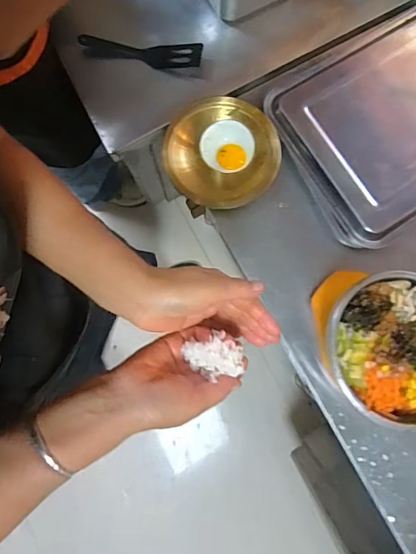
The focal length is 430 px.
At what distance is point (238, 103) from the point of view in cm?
62.6

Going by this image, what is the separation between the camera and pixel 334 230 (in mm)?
646

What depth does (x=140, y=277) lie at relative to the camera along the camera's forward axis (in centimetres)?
38.4

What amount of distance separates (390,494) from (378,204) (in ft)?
1.274

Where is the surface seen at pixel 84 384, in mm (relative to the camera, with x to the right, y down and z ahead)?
(-109, 82, 408)

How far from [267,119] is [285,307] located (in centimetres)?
29.0

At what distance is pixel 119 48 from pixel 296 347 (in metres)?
0.540

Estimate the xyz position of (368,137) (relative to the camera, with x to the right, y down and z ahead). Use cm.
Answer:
(24.6, -22.6, 62.6)

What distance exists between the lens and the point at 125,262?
1.265ft

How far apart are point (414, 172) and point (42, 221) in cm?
53.4

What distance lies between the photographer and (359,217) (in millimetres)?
627

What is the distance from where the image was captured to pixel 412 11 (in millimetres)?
632

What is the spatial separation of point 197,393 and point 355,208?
1.217 feet

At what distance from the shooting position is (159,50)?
0.613 metres

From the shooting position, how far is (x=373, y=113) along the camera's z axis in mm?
628

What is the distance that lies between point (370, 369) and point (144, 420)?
32.8 centimetres

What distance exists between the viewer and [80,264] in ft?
1.266

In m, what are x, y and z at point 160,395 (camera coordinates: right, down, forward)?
(-0.042, 0.090, 0.405)
